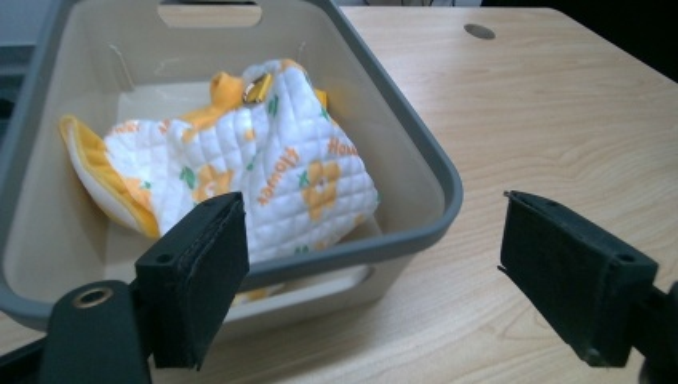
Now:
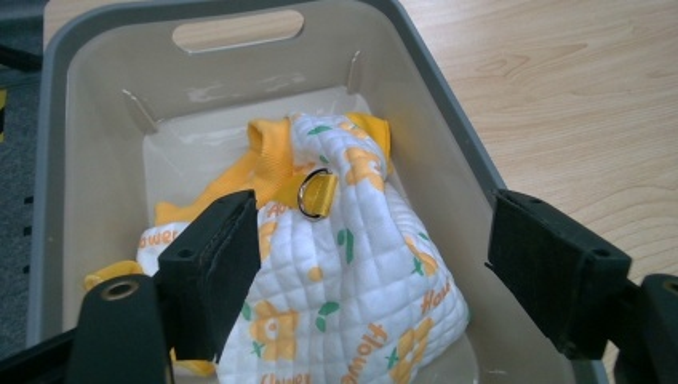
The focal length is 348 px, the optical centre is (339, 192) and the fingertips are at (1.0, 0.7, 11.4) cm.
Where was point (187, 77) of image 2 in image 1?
[165, 47]
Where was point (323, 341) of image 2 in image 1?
[250, 177]
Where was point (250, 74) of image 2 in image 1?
[217, 52]
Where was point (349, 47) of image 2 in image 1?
[297, 38]
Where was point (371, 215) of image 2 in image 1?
[293, 81]
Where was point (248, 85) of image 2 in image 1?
[215, 62]
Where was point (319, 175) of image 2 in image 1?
[259, 80]
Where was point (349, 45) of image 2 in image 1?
[297, 37]
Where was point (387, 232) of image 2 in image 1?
[303, 88]
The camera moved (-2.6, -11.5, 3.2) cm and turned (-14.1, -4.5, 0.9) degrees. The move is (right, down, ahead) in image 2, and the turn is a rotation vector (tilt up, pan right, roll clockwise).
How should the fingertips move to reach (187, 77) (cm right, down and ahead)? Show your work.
Same point in image 1: (165, 47)
Lens distortion: small
Corrected for the turn = (165, 47) rotated by (14.1, 4.5, -0.9) degrees = (173, -56)
Disparity in y = -56 - 77 = -133 px
Pixels from centre = -56 - 192 = -248 px
Depth = (focal length * move down - pixels from centre * move ahead) / disparity = (348 * (-11.5) - (-248) * 3.2) / (-133) = (-4002 - (-793.6)) / (-133) = -3208.4 / (-133) = 24.1 cm
Right of the camera = (x - centre x) * depth / focal length = (187 - 339) * 24.1 / 348 = -10.5 cm
Down from the camera = (y - centre y) * depth / focal length = (77 - 192) * 24.1 / 348 = -8.0 cm
From the fingertips = (right, down, depth) - fingertips = (-10.5, -8.0, 24.1) - (1.0, 0.7, 11.4) = (-11.5, -8.7, 12.7) cm
Between the fingers? no
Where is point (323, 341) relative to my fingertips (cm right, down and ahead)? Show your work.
Same point in image 1: (250, 177)
Lens distortion: small
Corrected for the turn = (250, 177) rotated by (14.1, 4.5, -0.9) degrees = (275, 91)
Disparity in y = 91 - 341 = -250 px
Pixels from centre = 91 - 192 = -101 px
Depth = (focal length * move down - pixels from centre * move ahead) / disparity = (348 * (-11.5) - (-101) * 3.2) / (-250) = (-4002 - (-323.2)) / (-250) = -3678.8 / (-250) = 14.7 cm
Right of the camera = (x - centre x) * depth / focal length = (323 - 339) * 14.7 / 348 = -0.7 cm
Down from the camera = (y - centre y) * depth / focal length = (341 - 192) * 14.7 / 348 = 6.3 cm
From the fingertips = (right, down, depth) - fingertips = (-0.7, 6.3, 14.7) - (1.0, 0.7, 11.4) = (-1.7, 5.6, 3.3) cm
Between the fingers? no
